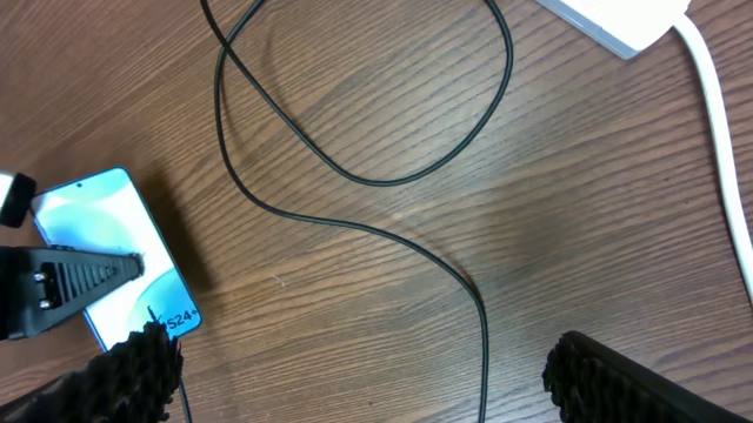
Operator: In order to align with the phone, should the arm translate left or right?
Robot: Left
Operator: to point at the white plug @ column 626, row 24 how must the gripper move in left right and up down
Use inches. Roughly is fine. Say it as you would aloud.
Robot: Six inches right, then three inches up
Operator: how much further forward from the gripper tips to the phone
Use inches. Roughly is fine. Say it as you would aloud.
Robot: Eight inches
Operator: Tool tip moves 4 inches along its heading. Still short of the white plug @ column 626, row 24 afterwards?
Robot: Yep
